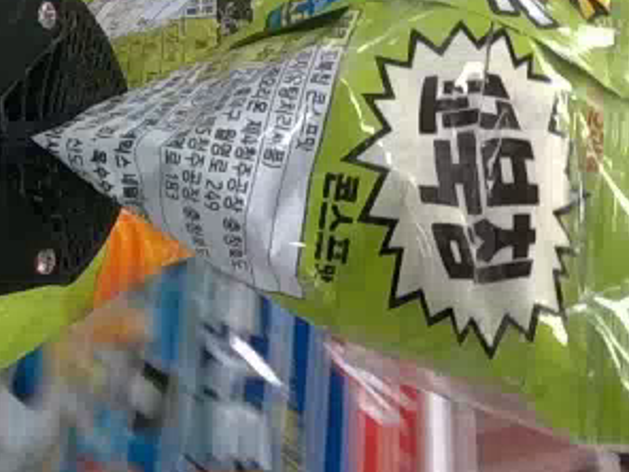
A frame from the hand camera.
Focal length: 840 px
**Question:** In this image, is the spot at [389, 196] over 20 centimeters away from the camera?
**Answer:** No.

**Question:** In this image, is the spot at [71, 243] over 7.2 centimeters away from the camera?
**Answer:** Yes.

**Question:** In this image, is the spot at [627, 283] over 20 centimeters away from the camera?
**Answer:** No.

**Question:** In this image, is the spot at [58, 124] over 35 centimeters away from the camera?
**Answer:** No.

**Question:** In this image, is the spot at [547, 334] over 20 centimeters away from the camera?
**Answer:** No.

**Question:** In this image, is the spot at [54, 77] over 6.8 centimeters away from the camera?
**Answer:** Yes.

